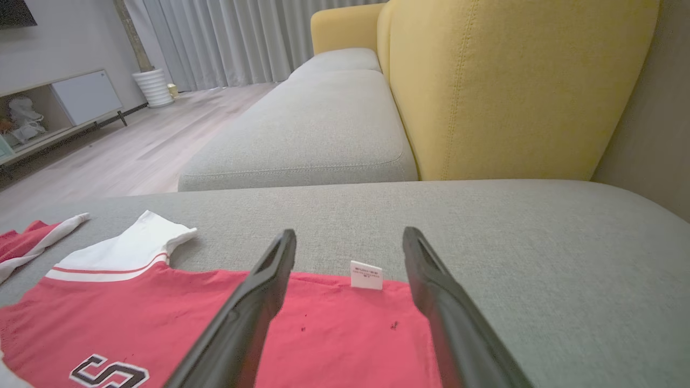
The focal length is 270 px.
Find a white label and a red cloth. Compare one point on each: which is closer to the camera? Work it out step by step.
White label: pixel (366, 275), depth ≈ 22.4 cm
Red cloth: pixel (345, 334), depth ≈ 19.9 cm
Comparison: 19.9 < 22.4
Answer: red cloth
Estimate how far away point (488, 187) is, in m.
0.377
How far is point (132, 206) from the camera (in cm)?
42.3
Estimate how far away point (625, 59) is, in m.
0.362
